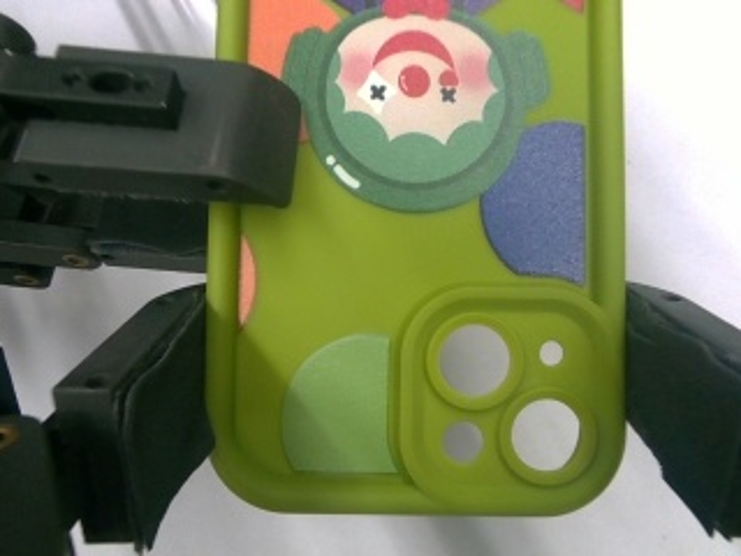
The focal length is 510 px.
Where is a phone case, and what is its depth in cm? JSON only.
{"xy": [417, 295], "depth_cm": 8.2}
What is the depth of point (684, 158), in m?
0.176
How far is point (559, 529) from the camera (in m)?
0.147
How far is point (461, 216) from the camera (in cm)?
8.2
